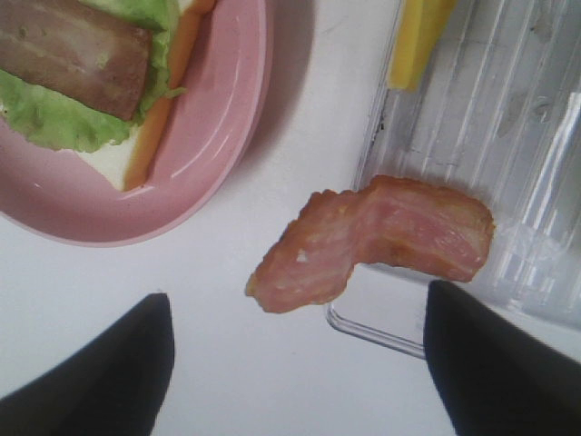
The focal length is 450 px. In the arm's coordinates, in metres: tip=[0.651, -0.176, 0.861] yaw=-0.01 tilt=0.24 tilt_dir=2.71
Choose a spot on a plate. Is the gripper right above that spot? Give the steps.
Plate: pixel (53, 194)
Going straight down, the gripper lands at: (312, 267)
Error right in the picture ~ -0.153 m
Error up in the picture ~ -0.002 m
Picture right, in the arm's axes = (cos(yaw), sin(yaw)) = (cos(-0.01), sin(-0.01)) = (1.000, -0.010)
Picture up, in the arm's axes = (-sin(yaw), cos(yaw)) = (0.010, 1.000)
Move = error right * picture right + error up * picture up = -0.153 * (1.000, -0.010) + (-0.002) * (0.010, 1.000) = (-0.153, 0.000) m
Goal = tip + move = (0.651, -0.176) + (-0.153, 0.000) = (0.498, -0.176) m
Length of the move = sqrt((-0.153)**2 + 0.000**2) = 0.153 m
Lined up (within 0.02 m)? 0.153 >= 0.02, so no
